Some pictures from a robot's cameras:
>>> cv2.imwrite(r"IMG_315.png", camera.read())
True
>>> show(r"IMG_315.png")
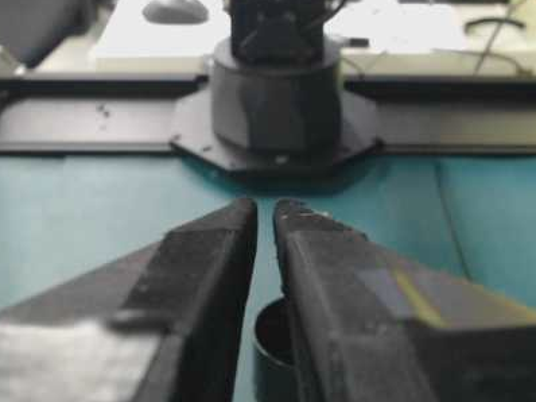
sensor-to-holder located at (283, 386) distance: 456 mm
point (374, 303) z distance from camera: 75 mm
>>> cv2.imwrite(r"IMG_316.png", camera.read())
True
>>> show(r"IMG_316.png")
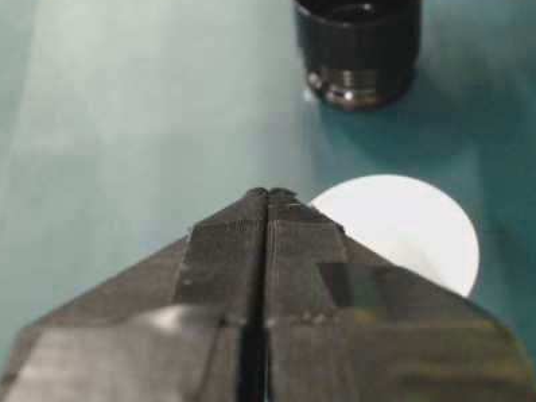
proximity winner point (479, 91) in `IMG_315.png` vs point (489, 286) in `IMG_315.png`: point (489, 286) in `IMG_315.png`
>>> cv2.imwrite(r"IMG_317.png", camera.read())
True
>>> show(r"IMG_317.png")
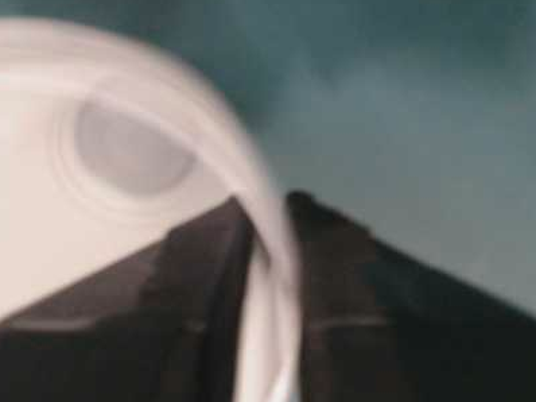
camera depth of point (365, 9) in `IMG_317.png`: 186 mm
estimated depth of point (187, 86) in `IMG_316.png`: 519 mm
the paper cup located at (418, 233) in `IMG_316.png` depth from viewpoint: 358 mm
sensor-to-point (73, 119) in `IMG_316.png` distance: 518 mm
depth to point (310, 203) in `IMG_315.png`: 742 mm
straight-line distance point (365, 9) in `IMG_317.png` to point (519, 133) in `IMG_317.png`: 45 mm
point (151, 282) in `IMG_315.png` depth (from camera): 79 mm
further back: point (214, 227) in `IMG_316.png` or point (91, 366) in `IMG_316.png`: point (214, 227) in `IMG_316.png`
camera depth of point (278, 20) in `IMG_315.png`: 706 mm
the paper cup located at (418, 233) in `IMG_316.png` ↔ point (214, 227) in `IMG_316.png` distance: 267 mm
